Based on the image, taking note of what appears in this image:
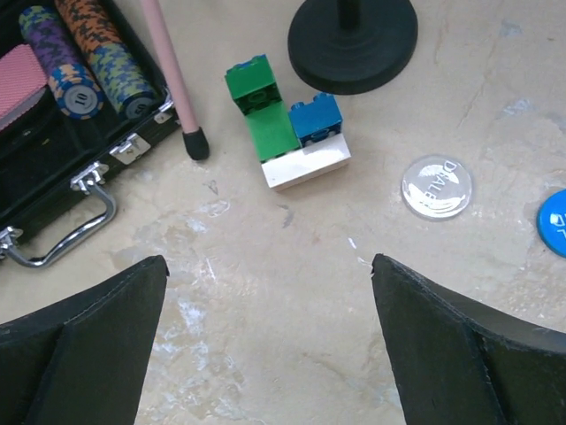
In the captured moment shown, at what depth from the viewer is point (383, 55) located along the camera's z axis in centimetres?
31.1

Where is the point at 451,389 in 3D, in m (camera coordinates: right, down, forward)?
(0.037, 0.039, 0.085)

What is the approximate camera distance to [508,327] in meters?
0.08

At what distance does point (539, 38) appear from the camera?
30.4cm

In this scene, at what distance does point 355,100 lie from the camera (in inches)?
12.68

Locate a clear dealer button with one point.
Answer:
[437, 186]

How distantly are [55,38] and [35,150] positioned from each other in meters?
0.11

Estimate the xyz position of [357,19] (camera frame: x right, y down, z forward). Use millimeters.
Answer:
(60, -154, 311)

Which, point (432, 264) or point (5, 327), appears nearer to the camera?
point (5, 327)

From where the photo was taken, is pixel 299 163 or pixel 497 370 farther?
pixel 299 163

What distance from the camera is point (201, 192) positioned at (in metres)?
0.33

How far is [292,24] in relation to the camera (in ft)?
1.11

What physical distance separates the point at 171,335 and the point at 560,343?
27.9cm

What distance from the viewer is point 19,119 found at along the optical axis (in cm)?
37.5

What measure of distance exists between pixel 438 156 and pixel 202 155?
7.43 inches

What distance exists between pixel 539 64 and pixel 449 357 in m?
0.30

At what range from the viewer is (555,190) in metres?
0.27

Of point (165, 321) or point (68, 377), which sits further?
point (165, 321)
